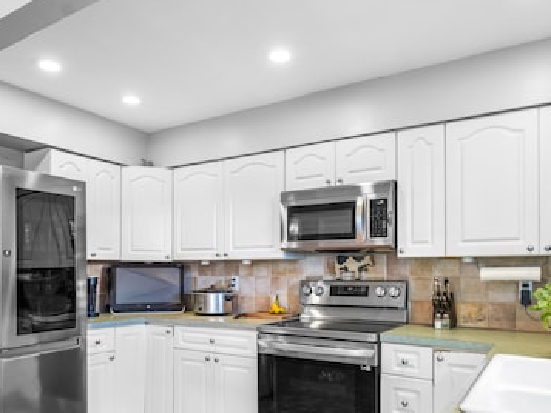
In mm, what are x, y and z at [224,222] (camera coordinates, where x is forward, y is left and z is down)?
(3582, 399, 136)

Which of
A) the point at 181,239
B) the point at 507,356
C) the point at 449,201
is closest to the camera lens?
the point at 507,356

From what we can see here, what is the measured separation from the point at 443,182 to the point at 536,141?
496 mm

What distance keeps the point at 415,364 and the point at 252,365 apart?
1.05m

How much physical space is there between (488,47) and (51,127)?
110 inches

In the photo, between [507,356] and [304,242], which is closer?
[507,356]

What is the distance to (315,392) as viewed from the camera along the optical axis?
2617mm

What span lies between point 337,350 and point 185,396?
1277mm

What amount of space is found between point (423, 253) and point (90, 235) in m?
2.32

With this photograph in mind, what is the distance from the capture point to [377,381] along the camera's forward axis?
2.47m

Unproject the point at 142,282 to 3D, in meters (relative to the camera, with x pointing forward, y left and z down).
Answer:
(3.68, 1.08, 0.63)

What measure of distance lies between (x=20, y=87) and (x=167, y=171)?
1.24 metres

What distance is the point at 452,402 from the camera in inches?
49.5

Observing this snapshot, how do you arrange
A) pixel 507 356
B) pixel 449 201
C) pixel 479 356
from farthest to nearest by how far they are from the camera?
pixel 449 201 > pixel 479 356 > pixel 507 356

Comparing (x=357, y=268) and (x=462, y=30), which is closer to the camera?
(x=462, y=30)

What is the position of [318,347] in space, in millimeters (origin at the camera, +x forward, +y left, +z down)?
(2621, -243, 815)

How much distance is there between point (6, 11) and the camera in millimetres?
1578

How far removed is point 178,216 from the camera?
3.82m

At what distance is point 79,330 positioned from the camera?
2687 mm

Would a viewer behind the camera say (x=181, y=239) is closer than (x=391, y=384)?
No

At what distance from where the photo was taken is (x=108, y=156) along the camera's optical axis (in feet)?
12.1

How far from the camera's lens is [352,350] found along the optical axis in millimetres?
2517

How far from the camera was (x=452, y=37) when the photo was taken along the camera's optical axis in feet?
8.38
